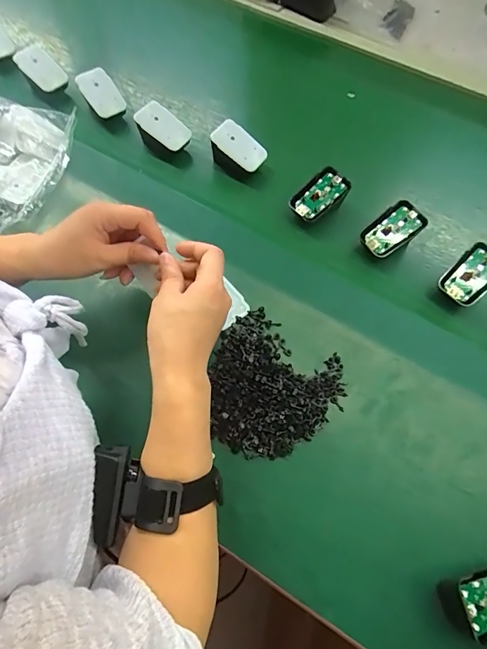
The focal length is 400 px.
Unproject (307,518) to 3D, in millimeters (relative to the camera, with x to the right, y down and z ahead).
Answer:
(57, 174, 356)

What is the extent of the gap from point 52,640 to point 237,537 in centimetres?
19.8

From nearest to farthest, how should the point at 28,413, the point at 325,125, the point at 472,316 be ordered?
the point at 28,413, the point at 472,316, the point at 325,125

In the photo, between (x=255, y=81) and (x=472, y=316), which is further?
(x=255, y=81)

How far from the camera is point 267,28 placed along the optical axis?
25.04 inches

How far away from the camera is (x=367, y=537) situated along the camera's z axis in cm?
35.1

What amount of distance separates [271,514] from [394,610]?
0.398 feet

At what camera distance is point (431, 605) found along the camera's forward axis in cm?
32.8

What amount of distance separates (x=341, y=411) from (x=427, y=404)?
85 mm

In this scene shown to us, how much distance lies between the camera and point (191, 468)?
290mm

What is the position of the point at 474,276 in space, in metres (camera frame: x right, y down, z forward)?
(0.254, -0.052, 0.436)

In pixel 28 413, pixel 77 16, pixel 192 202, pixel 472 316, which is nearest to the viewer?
pixel 28 413

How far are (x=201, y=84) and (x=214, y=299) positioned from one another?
0.648 metres

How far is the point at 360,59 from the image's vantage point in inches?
23.35

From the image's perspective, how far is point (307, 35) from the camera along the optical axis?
59.9 centimetres

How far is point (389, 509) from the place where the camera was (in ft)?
1.191

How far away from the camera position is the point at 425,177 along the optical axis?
67.5 centimetres

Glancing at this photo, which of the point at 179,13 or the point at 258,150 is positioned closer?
the point at 258,150

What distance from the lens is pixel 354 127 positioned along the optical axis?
26.08 inches

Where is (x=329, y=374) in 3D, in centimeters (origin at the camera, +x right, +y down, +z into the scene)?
(8.8, 5.1, 40.5)

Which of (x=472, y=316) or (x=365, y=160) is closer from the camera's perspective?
(x=472, y=316)

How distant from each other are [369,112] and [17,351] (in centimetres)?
61.6

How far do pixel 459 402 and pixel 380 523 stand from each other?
0.472 ft
